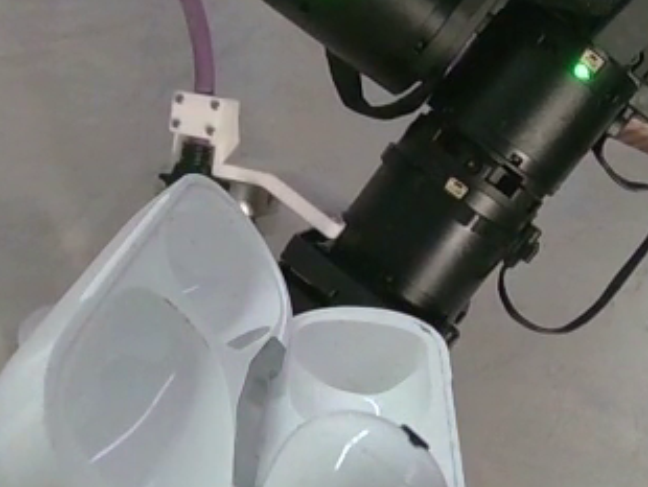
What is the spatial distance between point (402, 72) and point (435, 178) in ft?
0.12

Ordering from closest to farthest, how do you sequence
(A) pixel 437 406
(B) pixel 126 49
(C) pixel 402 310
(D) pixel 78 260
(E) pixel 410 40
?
(A) pixel 437 406 < (E) pixel 410 40 < (C) pixel 402 310 < (D) pixel 78 260 < (B) pixel 126 49

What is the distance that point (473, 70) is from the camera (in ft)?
0.91

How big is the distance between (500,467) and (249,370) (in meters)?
0.31

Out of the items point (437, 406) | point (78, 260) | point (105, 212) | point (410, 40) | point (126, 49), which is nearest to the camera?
point (437, 406)

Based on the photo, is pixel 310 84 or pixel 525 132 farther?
pixel 310 84

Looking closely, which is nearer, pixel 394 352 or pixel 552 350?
pixel 394 352

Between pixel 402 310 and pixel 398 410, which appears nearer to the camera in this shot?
pixel 398 410

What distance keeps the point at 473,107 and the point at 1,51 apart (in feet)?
1.38

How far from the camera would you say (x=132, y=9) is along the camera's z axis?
0.68 m

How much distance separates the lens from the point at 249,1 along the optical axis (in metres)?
0.73

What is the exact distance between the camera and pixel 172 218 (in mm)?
84

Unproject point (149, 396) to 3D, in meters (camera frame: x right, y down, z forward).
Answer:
(-0.014, 0.012, 0.065)

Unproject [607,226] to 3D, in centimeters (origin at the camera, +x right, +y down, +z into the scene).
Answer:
(19.1, -1.1, 55.2)

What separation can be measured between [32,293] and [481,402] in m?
0.23

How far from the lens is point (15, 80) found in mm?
553

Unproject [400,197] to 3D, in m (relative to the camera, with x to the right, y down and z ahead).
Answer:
(0.027, -0.016, 0.287)

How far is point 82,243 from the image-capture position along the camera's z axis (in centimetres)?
43.5

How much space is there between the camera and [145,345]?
0.07 m

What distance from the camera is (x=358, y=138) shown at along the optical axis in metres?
0.58

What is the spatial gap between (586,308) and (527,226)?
203mm

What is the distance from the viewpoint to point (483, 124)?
273 millimetres

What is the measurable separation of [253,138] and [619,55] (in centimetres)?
33.8
